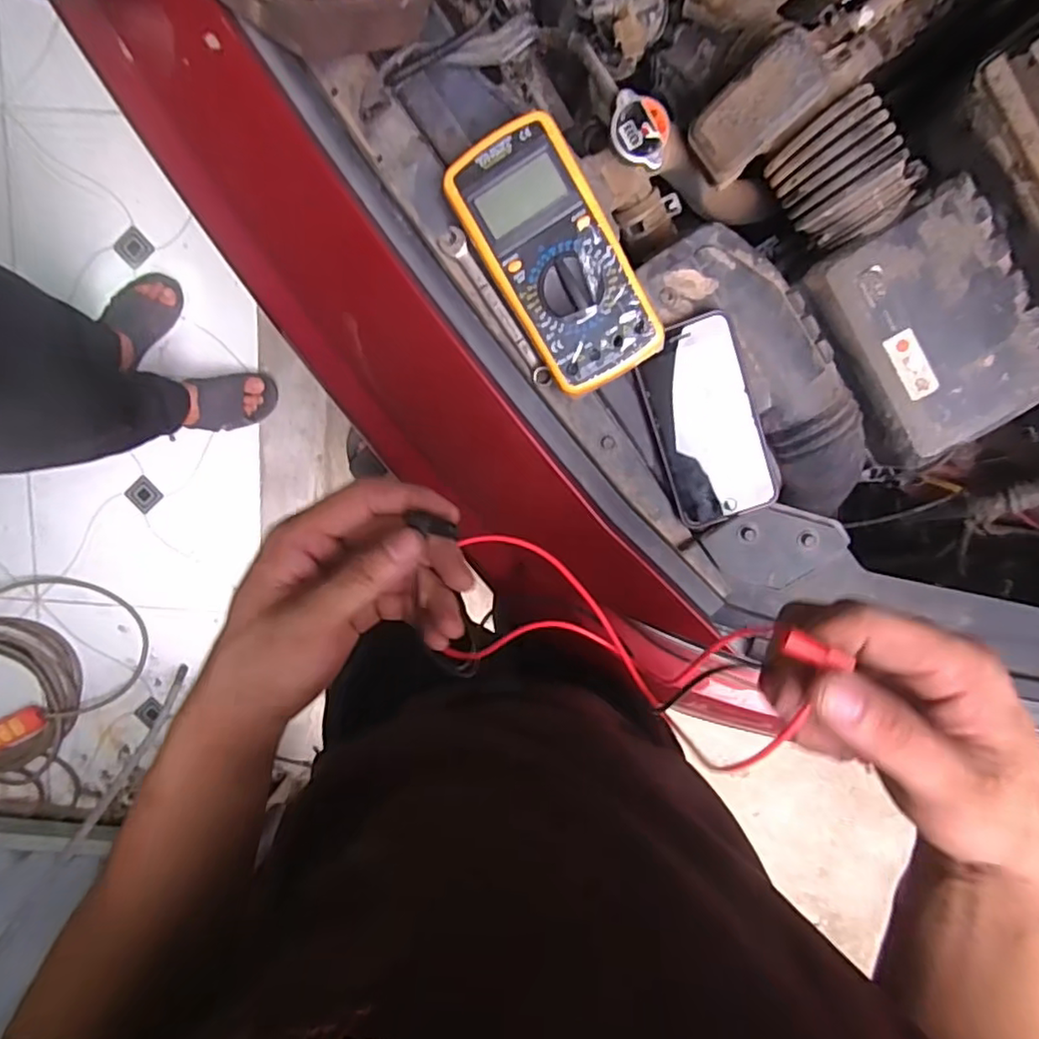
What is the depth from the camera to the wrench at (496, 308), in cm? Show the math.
Edge pixels: (445, 232), (541, 386)
Physical size across the line of sight ≈ 14.1 cm
Apparent size = √((541 - 445)² + (386 - 232)²) = 181 px
Focal length ≈ 620 px
Depth = focal length · physical size / apparent size = 620 · 14.1 / 181 = 48.3 cm
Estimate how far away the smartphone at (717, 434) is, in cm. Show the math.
Edge pixels: (674, 326), (735, 516)
Physical size across the line of sight ≈ 15.7 cm
Apparent size = √((735 - 674)² + (516 - 326)²) = 200 px
Depth = focal length · physical size / apparent size = 620 · 15.7 / 200 = 48.7 cm
